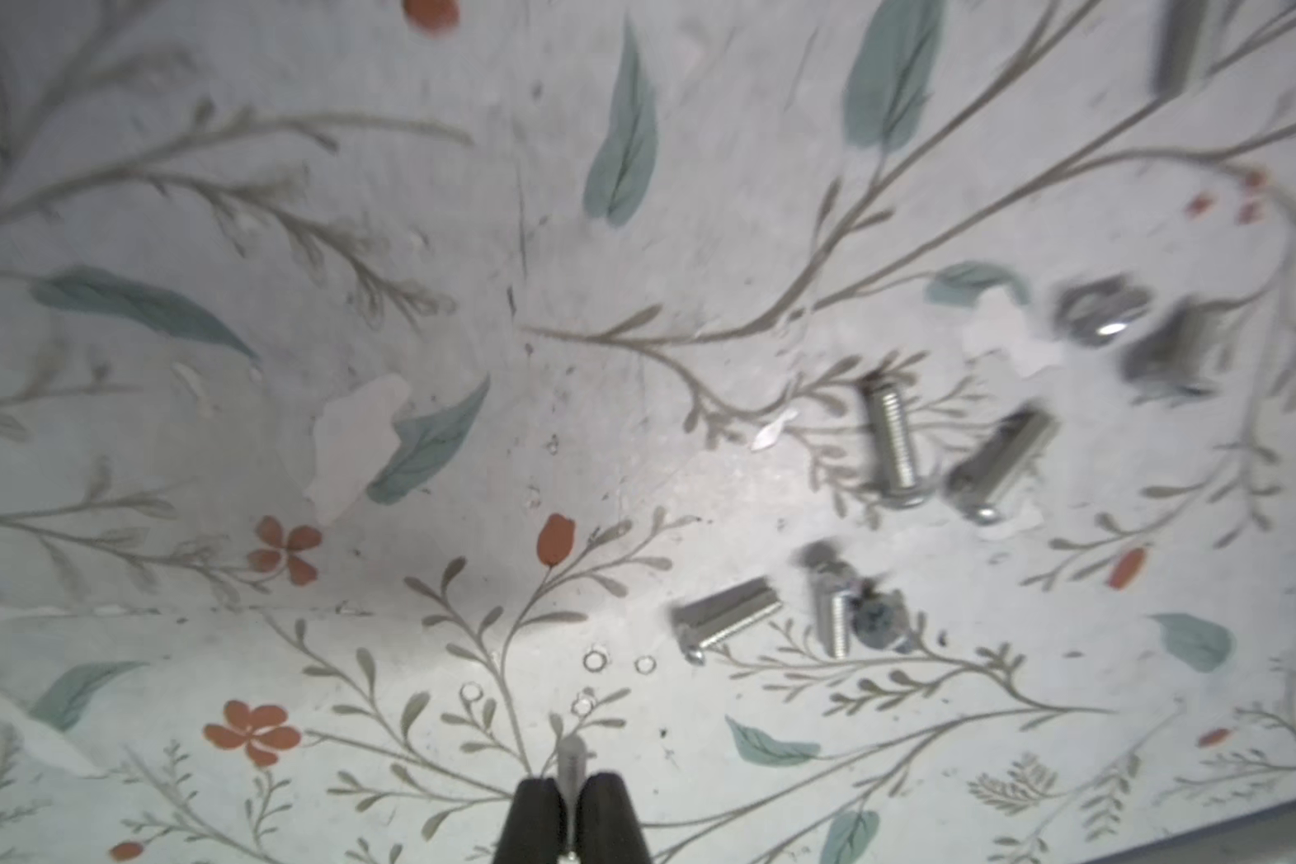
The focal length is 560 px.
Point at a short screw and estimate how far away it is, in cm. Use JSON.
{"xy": [698, 637], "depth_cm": 12.0}
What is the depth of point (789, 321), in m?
0.099
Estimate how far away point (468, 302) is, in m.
0.095
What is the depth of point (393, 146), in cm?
8.6
